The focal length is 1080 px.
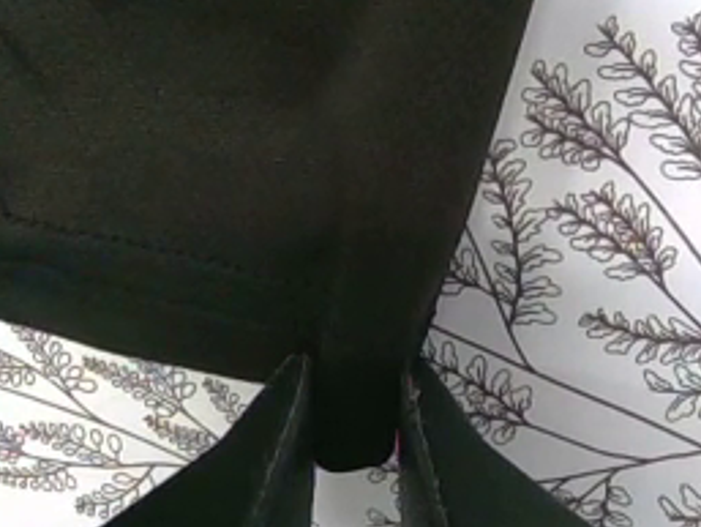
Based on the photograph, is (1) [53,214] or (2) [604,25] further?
(1) [53,214]

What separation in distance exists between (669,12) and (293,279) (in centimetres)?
6.1

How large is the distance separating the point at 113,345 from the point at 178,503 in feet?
0.237

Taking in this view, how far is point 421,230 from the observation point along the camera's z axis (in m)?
0.142

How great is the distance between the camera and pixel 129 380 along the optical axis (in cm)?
16.8

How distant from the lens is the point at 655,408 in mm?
147

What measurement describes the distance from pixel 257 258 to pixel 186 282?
12 mm

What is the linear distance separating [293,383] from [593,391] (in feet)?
0.143

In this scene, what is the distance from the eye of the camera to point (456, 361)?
152 millimetres

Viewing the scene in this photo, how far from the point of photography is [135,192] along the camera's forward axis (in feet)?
0.497

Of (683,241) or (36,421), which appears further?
(36,421)

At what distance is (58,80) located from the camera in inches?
5.88

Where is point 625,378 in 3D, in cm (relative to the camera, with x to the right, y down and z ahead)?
(3.8, 1.6, 14.7)

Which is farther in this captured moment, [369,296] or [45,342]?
[45,342]

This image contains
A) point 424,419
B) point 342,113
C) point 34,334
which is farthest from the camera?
point 34,334

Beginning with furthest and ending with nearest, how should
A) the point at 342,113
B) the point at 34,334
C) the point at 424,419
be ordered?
the point at 34,334 → the point at 342,113 → the point at 424,419

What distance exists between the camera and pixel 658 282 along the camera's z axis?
0.141m

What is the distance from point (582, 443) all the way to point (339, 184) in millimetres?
50

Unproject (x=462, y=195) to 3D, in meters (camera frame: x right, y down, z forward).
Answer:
(0.015, -0.009, 0.140)

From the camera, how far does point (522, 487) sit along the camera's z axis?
0.322 feet

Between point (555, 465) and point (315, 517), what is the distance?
39mm

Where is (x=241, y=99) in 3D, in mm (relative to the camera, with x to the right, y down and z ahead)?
(-15, -22, 145)

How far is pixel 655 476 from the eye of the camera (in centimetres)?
15.0
